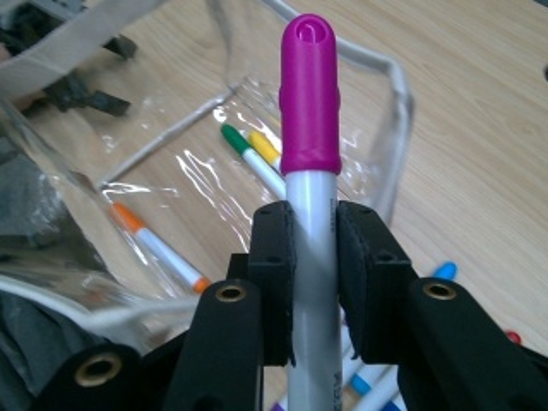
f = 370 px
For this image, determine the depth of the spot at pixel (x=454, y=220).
35cm
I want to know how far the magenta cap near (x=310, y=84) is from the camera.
11cm
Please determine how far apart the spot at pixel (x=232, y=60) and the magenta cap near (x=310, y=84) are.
39cm
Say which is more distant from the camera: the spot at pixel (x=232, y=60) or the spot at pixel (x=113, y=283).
the spot at pixel (x=232, y=60)
